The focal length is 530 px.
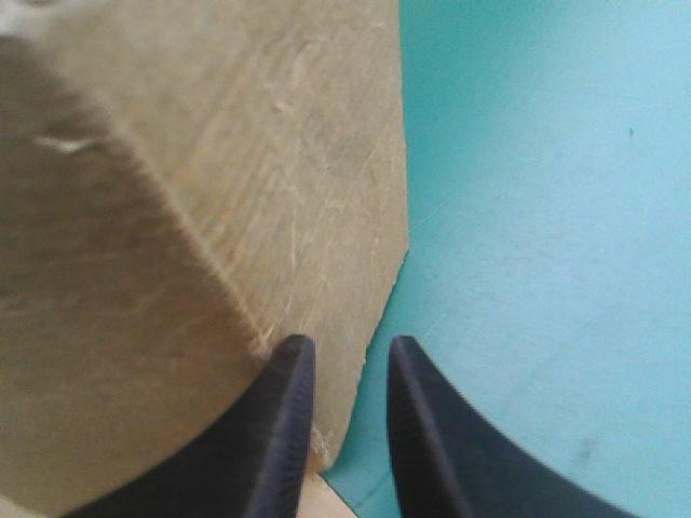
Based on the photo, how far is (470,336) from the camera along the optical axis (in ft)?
0.725

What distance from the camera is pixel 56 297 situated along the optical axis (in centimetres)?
8.9

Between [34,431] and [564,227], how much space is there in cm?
20.6

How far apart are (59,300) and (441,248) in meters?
0.175

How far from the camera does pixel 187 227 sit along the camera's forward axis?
8.2cm

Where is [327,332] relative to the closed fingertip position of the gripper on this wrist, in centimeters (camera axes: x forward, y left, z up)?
(3.0, 0.6, 0.4)

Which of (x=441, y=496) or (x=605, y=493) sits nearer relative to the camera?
(x=441, y=496)

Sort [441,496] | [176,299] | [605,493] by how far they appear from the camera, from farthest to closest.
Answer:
[605,493] → [176,299] → [441,496]

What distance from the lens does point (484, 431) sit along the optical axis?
81 mm

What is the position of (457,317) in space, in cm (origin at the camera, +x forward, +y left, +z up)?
(22.5, -4.8, -3.5)

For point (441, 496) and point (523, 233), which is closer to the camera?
point (441, 496)

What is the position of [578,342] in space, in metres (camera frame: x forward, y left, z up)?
(0.213, -0.093, -0.043)

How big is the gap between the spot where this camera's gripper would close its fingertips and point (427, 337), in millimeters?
108

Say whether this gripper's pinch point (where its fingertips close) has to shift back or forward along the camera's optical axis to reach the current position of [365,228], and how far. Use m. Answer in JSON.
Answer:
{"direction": "forward", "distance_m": 0.050}

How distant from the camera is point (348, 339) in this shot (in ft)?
0.582

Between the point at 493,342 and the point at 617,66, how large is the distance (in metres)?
0.153

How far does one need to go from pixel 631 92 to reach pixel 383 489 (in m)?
0.211

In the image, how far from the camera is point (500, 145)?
10.12 inches

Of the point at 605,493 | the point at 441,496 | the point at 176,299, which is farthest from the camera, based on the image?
the point at 605,493

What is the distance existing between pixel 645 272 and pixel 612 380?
47 millimetres

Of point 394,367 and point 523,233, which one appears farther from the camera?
point 523,233

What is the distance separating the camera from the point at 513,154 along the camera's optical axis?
0.254m

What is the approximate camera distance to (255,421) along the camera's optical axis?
0.082 m

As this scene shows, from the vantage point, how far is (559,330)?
21.6 centimetres

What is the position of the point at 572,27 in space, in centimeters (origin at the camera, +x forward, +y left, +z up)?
(27.9, -11.8, 10.7)

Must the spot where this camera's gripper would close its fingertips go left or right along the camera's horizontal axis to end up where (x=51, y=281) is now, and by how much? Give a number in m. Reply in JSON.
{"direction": "left", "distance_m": 0.048}

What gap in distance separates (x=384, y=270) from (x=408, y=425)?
120 millimetres
